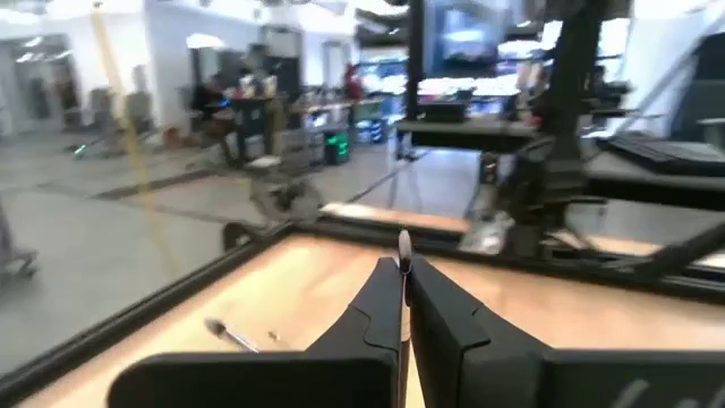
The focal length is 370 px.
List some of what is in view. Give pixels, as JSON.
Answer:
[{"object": "thin stick", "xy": [403, 245]}]

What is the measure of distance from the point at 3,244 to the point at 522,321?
3.016 meters

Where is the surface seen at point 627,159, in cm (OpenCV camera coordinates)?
(61.8, -11.5, 85.9)

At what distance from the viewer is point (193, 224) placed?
2906mm

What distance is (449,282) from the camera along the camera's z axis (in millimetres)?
87

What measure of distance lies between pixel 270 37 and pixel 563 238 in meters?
5.137

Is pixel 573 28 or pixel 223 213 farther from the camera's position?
pixel 223 213

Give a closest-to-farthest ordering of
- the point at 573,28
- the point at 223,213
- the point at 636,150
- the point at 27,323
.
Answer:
the point at 573,28
the point at 636,150
the point at 27,323
the point at 223,213

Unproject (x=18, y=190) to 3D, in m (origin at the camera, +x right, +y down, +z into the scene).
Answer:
(-3.591, -0.173, 3.760)

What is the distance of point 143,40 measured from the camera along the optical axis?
4.671 metres

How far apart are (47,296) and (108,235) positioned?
0.854 metres

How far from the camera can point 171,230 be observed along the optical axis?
2795 millimetres

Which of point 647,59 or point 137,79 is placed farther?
point 137,79

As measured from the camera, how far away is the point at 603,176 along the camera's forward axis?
75.5cm

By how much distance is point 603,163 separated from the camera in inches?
32.94

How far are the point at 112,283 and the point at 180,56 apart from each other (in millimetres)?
3581

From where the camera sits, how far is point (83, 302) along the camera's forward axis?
1.860 m

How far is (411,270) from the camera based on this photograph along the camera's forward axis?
0.312ft
